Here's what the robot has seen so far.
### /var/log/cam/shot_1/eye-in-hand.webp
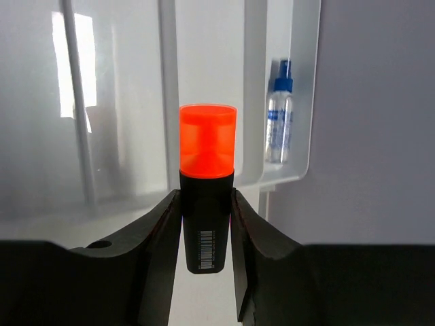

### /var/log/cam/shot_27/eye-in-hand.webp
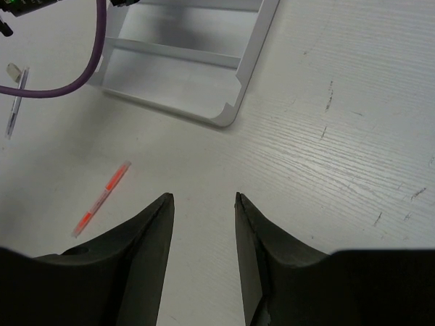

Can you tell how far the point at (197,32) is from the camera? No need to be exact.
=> 407 mm.
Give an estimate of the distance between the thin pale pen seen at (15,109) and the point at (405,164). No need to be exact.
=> 681 mm.
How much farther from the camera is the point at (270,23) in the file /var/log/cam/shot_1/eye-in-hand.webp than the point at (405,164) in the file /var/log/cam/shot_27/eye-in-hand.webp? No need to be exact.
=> 50 mm.
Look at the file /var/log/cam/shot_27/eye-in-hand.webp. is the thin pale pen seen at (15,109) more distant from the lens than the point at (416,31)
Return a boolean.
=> True
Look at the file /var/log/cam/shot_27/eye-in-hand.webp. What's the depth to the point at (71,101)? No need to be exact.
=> 508 mm.
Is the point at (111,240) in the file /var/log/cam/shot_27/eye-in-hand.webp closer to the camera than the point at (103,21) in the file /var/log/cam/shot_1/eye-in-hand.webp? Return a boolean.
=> True
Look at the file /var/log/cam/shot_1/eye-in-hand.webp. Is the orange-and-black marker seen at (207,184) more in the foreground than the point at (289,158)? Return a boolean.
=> True
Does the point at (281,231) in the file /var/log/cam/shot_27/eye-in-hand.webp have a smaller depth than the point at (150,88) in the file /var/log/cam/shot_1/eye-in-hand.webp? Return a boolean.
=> True
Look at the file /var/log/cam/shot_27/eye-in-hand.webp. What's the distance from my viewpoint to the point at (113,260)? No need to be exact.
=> 65 mm.
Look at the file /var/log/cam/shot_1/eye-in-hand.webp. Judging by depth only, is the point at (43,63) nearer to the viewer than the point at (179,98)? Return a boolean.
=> True
